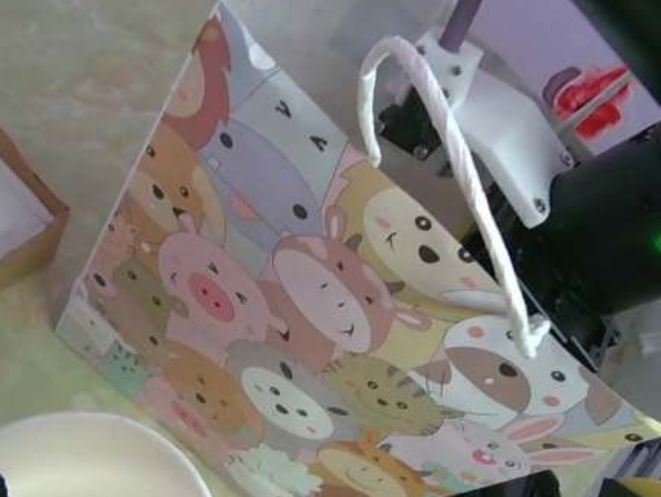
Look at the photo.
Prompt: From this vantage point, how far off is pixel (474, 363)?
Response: About 21.5 cm from the camera.

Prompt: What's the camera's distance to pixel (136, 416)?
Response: It's 37.5 cm away.

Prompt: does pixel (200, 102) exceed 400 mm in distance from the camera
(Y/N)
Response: N

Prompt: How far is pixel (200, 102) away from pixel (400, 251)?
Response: Straight line: 8.7 cm.

